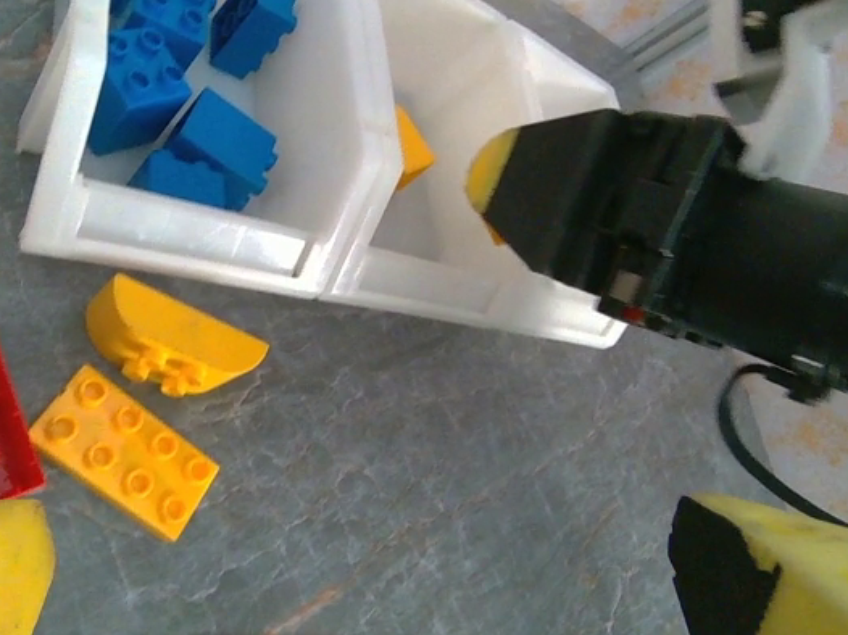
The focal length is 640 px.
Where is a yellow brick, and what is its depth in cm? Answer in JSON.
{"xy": [95, 431], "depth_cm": 21.8}
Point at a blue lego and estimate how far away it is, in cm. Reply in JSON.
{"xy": [253, 18], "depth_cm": 29.6}
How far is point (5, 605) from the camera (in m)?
0.086
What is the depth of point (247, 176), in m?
0.269
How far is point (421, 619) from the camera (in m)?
0.287
